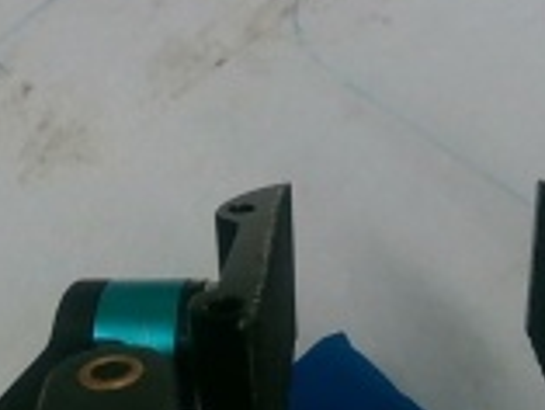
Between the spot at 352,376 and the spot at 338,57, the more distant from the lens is the spot at 338,57.
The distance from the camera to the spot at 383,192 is 15 cm.
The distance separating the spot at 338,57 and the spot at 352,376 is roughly 8 cm.
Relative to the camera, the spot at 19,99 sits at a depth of 20 cm.
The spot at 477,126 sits 16 cm from the camera.
